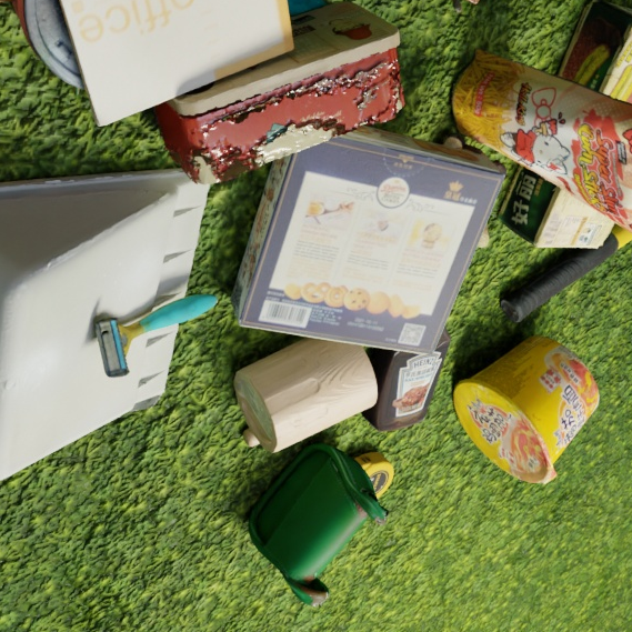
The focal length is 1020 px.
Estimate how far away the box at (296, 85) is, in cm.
72.2
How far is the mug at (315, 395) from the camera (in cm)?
93.3
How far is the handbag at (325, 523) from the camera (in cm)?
100.5
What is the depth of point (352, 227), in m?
0.823
